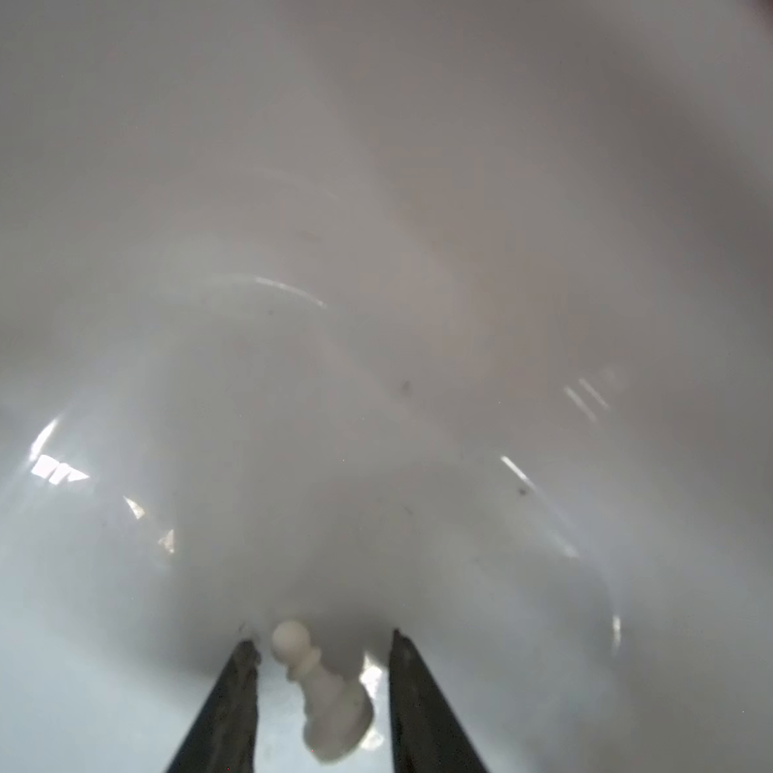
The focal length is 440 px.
The gap between the jaw tips and the white pawn is about 0.4 in.
